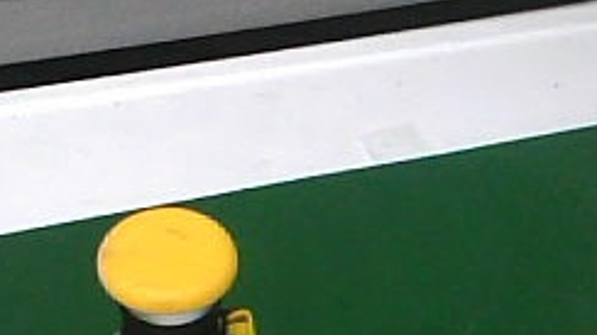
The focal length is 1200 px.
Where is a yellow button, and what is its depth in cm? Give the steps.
Position in the image: (167, 260)
Opposite edges: (99, 261), (236, 261)
Apparent size = 236 − 99 = 137 px
Real size ≈ 3.7 cm
Distance from the camera = focal length × real size ÷ apparent size = 1200 × 3.7 ÷ 137 = 32.4 cm
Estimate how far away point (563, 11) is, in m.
0.65
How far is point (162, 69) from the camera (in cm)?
61.2
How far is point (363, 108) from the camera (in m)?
0.59
